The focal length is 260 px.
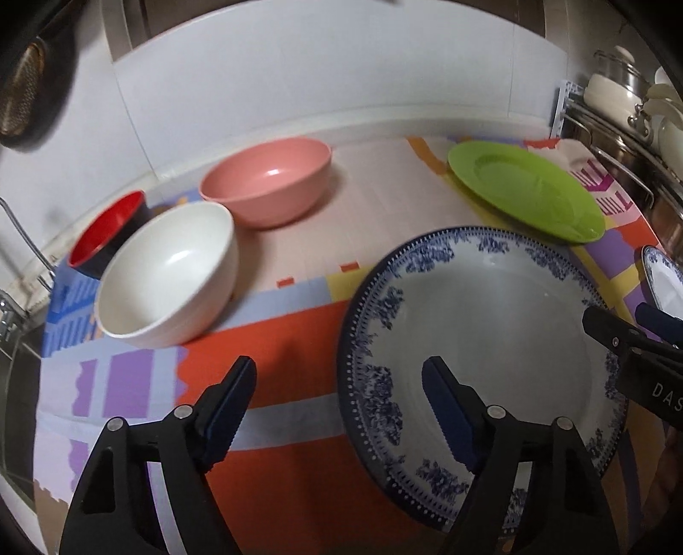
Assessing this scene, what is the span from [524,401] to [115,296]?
0.300 meters

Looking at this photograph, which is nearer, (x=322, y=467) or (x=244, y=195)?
(x=322, y=467)

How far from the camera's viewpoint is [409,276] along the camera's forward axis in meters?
0.171

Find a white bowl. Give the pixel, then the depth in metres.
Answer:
(167, 273), 0.195 metres

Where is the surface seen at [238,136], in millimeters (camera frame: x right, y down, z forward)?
(-132, -202, 285)

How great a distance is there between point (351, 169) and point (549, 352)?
0.888 feet

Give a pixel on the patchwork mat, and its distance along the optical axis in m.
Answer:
[265,342], 0.165 m

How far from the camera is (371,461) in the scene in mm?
103

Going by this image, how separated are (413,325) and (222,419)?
119 mm

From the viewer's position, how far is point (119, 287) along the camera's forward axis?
162mm

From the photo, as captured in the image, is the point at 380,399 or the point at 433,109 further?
the point at 433,109

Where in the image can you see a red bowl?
[105, 233]

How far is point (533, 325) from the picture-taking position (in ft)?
0.477

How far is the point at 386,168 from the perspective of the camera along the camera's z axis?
0.928 feet

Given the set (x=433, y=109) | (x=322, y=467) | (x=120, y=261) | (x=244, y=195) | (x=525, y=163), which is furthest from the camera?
(x=433, y=109)

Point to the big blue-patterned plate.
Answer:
(483, 316)

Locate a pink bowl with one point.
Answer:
(267, 186)

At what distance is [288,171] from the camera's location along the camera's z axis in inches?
10.26

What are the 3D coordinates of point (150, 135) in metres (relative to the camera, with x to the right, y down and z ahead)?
(-0.248, -0.205, 0.235)

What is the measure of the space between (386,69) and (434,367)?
359mm

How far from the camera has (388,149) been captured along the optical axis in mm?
304

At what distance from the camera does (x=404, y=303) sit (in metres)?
0.161
